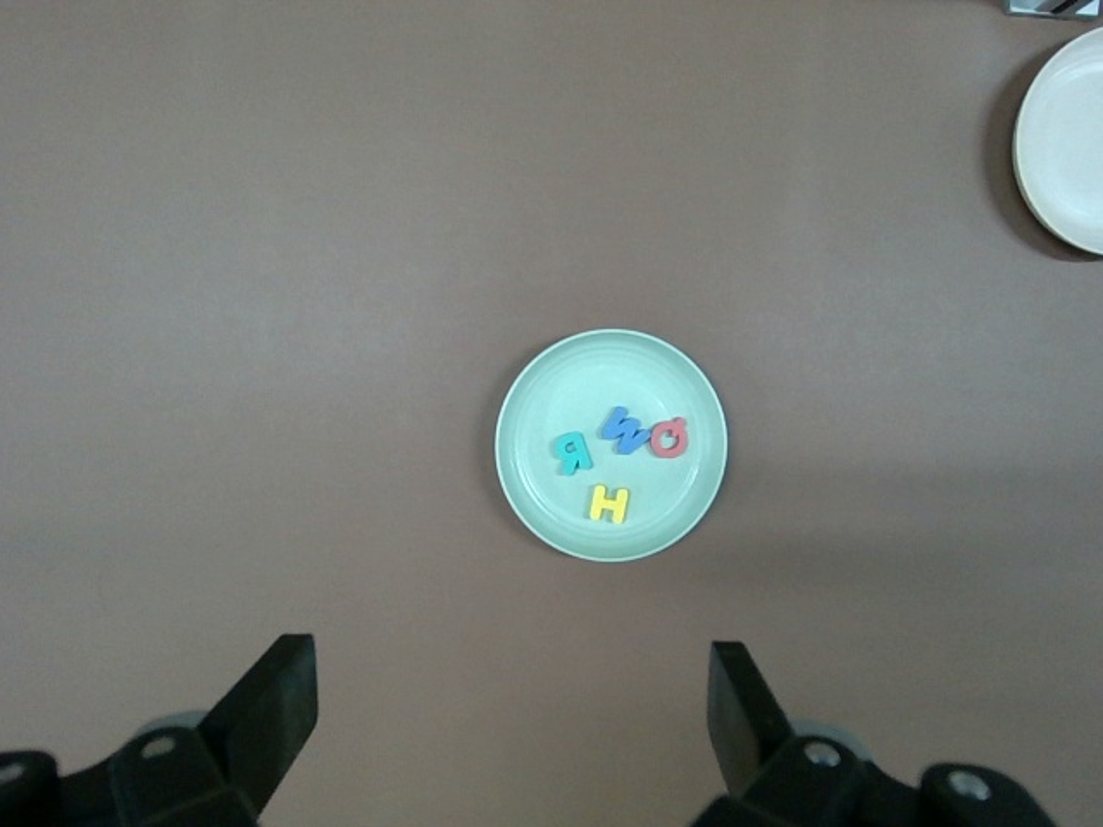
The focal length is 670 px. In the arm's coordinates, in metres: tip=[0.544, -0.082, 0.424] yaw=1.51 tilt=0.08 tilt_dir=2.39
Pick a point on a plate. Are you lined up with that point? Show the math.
Plate: at (610, 440)
Spot straight below the gripper: (522, 479)
Offset right in the image ≈ 0.078 m
Offset up in the image ≈ 0.032 m
Image right, in the arm's axes = (cos(yaw), sin(yaw)) = (cos(1.51), sin(1.51)) = (0.061, 0.998)
Image up, in the arm's axes = (-sin(yaw), cos(yaw)) = (-0.998, 0.061)
Move = offset right × image right + offset up × image up = 0.078 × (0.061, 0.998) + 0.032 × (-0.998, 0.061) = (-0.027, 0.080) m
Goal = tip + move = (0.544, -0.082) + (-0.027, 0.080) = (0.517, -0.002) m
Distance to move = √((-0.027)² + 0.080²) = 0.084 m
Lined up (within 0.02 m)? 0.084 ≥ 0.02, so no
